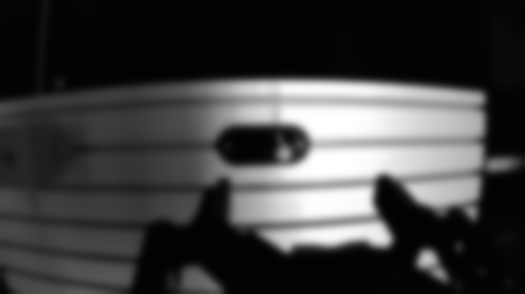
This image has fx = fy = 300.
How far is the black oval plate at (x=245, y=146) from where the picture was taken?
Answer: 33.6 cm
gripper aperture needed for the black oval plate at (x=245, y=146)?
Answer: 4.5 cm
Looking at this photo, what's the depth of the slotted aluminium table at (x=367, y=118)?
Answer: 34.8 cm
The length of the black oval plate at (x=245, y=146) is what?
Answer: 10.9 cm
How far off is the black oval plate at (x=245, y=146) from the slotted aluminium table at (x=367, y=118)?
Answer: 15.4 cm
